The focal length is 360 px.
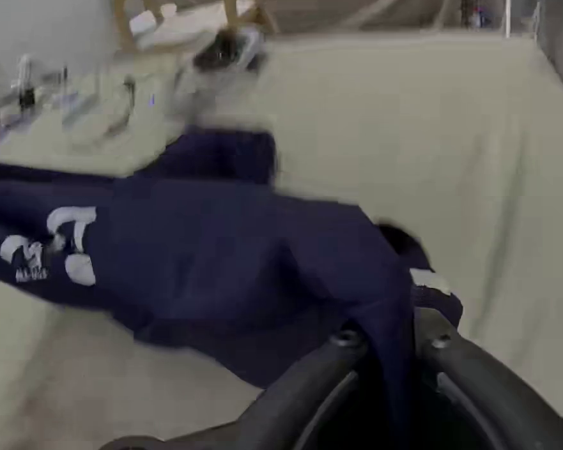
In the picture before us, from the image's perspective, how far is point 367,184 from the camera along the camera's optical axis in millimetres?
454

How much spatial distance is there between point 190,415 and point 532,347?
13.11 inches

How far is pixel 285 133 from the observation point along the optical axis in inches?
22.43

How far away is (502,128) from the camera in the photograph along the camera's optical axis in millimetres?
449

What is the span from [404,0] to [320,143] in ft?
5.209

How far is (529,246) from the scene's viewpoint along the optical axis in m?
0.330

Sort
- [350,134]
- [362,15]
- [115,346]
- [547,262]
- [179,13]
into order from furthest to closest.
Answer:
[362,15] → [179,13] → [350,134] → [115,346] → [547,262]

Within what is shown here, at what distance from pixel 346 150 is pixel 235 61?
427mm

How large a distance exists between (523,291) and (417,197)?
0.564 ft

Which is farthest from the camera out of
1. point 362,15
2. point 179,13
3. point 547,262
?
point 362,15

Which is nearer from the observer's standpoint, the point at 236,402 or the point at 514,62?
the point at 236,402

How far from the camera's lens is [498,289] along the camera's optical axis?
1.040 feet

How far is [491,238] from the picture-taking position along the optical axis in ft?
1.158

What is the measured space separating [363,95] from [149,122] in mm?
441

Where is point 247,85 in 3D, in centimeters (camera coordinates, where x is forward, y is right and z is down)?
(71.4, -8.0, -27.8)

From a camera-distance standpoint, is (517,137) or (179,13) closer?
(517,137)

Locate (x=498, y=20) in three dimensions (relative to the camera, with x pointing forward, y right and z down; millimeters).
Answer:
(1595, 1208, -1190)

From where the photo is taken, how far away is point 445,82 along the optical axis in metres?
0.557

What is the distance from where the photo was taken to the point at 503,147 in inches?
16.79

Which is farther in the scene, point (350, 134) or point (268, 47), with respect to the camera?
point (268, 47)

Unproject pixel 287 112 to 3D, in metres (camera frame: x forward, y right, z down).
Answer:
(0.609, 0.005, -0.191)

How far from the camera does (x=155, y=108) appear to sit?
2.471 feet

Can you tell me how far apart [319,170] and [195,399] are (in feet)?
1.069
